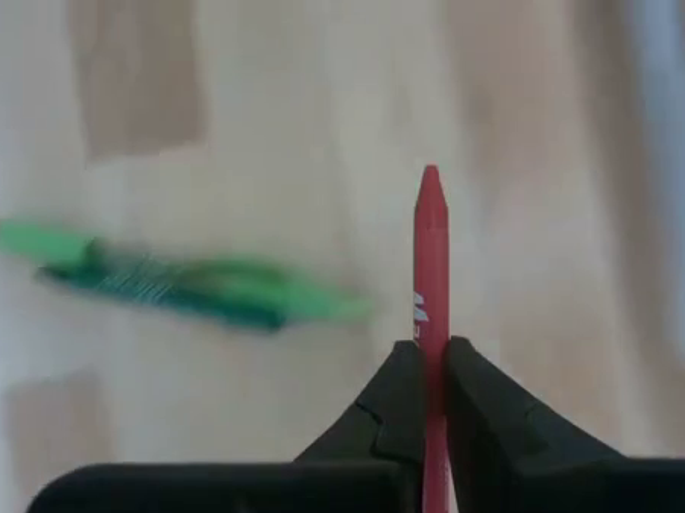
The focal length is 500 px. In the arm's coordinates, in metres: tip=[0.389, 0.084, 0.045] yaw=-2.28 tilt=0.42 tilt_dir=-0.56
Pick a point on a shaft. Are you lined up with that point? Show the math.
Shaft: at (427, 328)
Spot straight below the gripper: (422, 342)
Gap right in the image ≈ 0.000 m
Gap up in the image ≈ 0.008 m
Image right, in the arm's axes = (cos(yaw), sin(yaw)) = (cos(-2.28), sin(-2.28)) = (-0.651, -0.759)
Image up, in the arm's axes = (-sin(yaw), cos(yaw)) = (0.759, -0.651)
Move = gap right * image right + gap up * image up = 0.000 * (-0.651, -0.759) + 0.008 * (0.759, -0.651) = (0.006, -0.005) m
New position = tip + move = (0.389, 0.084) + (0.006, -0.005) = (0.395, 0.079) m
Length of the move = sqrt(0.006^2 + (-0.005)^2) = 0.008 m
Lined up (within 0.02 m)? 0.008 < 0.02, so yes
